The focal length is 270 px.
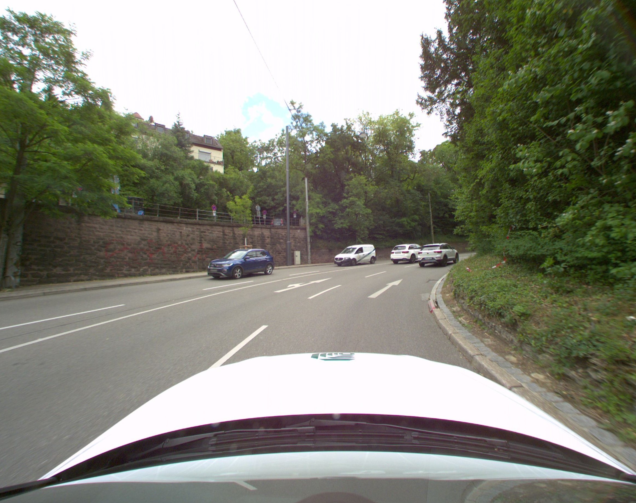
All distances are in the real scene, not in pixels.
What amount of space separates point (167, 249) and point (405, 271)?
50.4 ft

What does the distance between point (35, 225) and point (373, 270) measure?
1726 centimetres

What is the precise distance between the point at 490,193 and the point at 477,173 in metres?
1.58

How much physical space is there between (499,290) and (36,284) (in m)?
17.5

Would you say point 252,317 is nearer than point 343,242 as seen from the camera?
Yes

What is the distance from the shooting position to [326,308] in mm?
7038

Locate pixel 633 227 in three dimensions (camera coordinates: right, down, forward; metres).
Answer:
(3.82, -0.28, 3.05)

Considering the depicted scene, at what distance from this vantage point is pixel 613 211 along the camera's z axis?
3.49 meters

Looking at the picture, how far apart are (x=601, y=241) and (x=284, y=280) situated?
11512mm

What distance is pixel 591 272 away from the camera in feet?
11.5

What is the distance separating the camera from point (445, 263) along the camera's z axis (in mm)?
17256

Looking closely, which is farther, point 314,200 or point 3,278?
point 314,200

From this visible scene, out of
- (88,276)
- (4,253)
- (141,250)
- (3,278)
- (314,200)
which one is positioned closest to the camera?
(4,253)

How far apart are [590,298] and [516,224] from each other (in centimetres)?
304

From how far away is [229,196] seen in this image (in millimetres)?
34830

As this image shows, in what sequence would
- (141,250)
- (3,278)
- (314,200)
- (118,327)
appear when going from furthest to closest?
(314,200)
(141,250)
(3,278)
(118,327)

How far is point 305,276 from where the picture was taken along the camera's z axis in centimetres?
1517

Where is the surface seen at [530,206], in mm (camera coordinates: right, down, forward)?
(4297, -892, 5198)

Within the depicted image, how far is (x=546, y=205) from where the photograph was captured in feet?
17.1

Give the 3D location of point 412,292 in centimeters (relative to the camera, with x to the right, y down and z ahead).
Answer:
(333, 141, 922)

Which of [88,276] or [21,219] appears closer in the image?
[21,219]

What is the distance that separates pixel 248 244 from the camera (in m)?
23.8

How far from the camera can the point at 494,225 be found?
22.7ft
